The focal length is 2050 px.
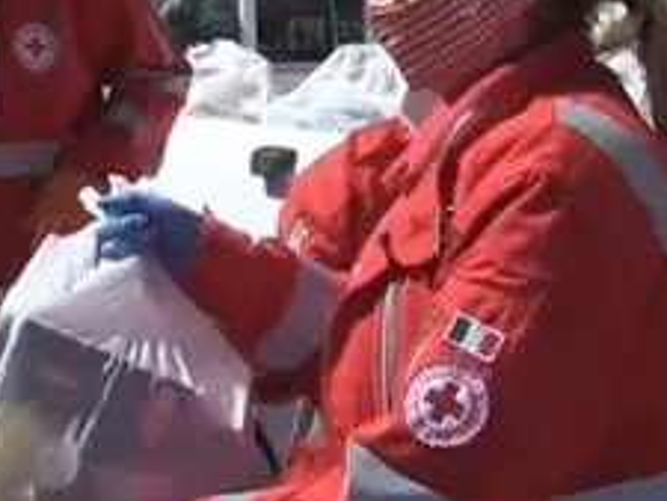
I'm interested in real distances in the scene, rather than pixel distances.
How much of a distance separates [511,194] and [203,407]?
1.99 ft

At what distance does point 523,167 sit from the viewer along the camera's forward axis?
81.9 inches

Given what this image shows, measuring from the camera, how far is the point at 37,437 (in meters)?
2.48

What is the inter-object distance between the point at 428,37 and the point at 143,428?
0.58 metres

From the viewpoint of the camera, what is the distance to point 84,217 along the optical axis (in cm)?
388

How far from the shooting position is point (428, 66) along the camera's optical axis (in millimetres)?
2324

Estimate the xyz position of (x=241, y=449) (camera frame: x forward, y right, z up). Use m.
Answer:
(2.49, -0.11, -0.24)

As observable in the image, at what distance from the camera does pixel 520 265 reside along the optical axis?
2036mm

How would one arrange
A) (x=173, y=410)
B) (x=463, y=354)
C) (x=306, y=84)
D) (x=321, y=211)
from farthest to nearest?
(x=306, y=84) → (x=321, y=211) → (x=173, y=410) → (x=463, y=354)

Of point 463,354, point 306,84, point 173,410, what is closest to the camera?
point 463,354

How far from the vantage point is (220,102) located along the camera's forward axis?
6.27 meters

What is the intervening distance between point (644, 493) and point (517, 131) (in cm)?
41

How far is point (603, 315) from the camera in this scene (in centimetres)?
207

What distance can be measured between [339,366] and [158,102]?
1898mm

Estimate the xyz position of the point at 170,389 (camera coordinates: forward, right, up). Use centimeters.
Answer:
(250, -20, -17)

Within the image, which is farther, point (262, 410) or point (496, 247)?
point (262, 410)

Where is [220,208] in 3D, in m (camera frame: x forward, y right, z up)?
(5.91, -0.32, 0.12)

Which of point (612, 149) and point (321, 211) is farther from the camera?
point (321, 211)

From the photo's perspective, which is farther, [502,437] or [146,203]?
[146,203]

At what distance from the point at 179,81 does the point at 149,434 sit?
179 cm

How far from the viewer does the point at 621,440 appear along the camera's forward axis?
215cm

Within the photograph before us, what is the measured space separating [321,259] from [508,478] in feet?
3.14

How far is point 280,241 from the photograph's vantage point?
297 centimetres
